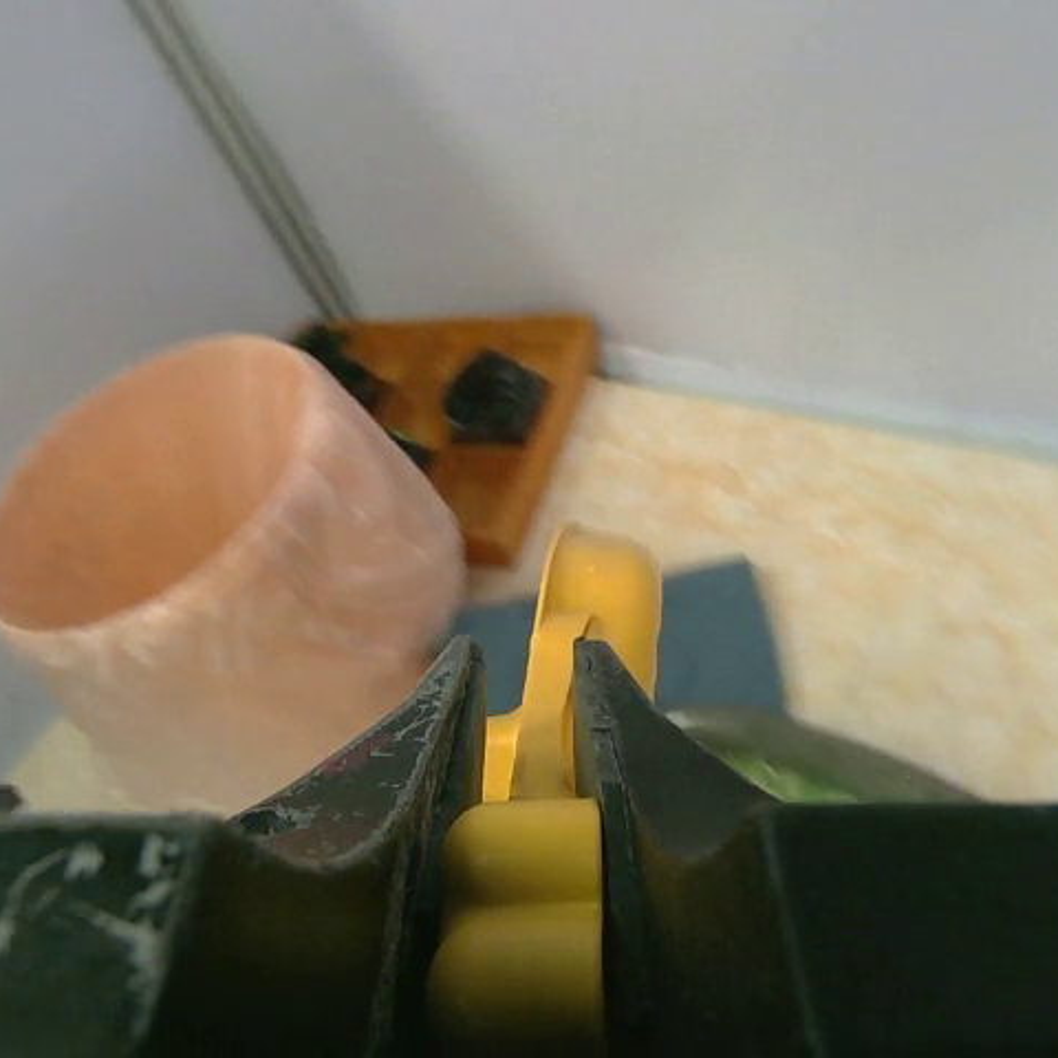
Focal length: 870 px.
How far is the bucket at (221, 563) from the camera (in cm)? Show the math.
Actual span ~ 23.4 cm
Opposite edges: (58, 698), (384, 435)
Span in pixels = sqrt((384 - 58)**2 + (698 - 435)**2) = 419 px
Distance = focal length * actual span / span in pixels = 870 * 23.4 / 419 = 48.6 cm
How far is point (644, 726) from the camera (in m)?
0.101
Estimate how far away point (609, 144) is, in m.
0.644
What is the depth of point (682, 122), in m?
0.598
